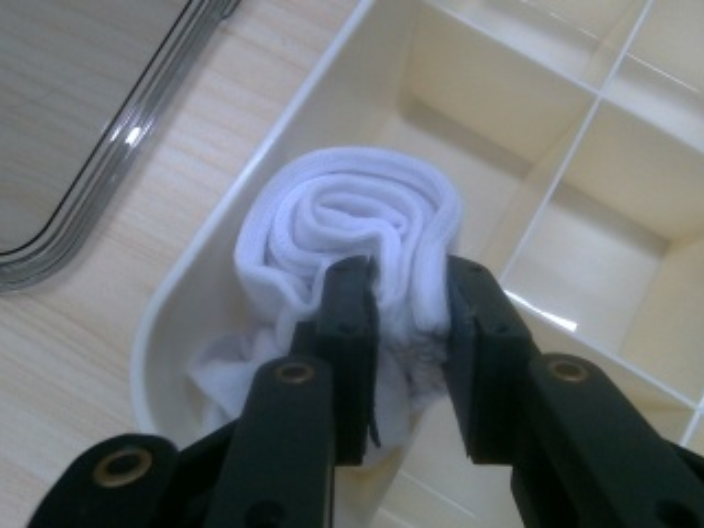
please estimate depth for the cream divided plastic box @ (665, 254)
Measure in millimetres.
170 mm

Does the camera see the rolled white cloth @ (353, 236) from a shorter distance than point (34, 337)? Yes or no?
yes

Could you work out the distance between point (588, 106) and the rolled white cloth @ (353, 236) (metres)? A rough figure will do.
0.09 m

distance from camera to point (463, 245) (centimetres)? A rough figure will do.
17 cm

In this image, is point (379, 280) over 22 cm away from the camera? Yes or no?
no

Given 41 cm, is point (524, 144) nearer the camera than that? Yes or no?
yes

